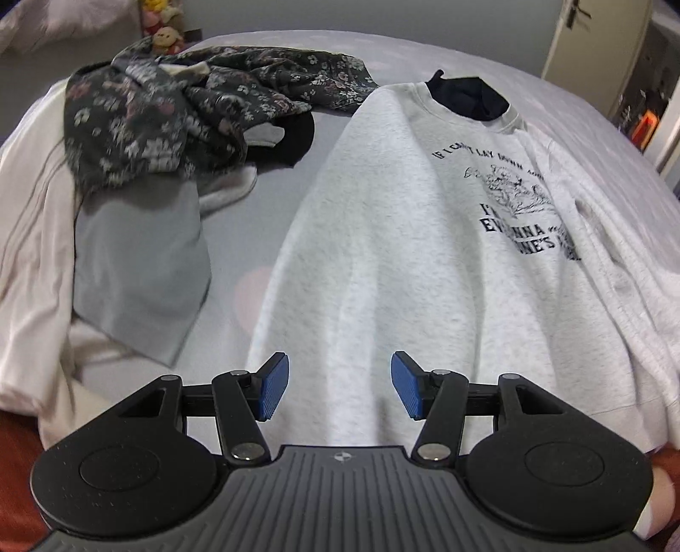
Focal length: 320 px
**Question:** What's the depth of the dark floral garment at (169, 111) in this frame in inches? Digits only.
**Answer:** 8.7

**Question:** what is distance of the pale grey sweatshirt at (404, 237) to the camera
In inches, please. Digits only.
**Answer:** 10.3

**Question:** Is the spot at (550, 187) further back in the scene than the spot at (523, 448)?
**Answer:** yep

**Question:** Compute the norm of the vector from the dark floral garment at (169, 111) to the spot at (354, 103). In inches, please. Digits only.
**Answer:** 11.6

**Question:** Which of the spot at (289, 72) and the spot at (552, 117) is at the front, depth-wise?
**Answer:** spot at (289, 72)

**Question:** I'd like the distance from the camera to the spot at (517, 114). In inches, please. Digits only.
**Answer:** 18.1

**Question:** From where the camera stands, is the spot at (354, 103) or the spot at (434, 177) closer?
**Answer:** spot at (434, 177)

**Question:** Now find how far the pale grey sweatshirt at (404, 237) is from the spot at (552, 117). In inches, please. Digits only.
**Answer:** 29.9

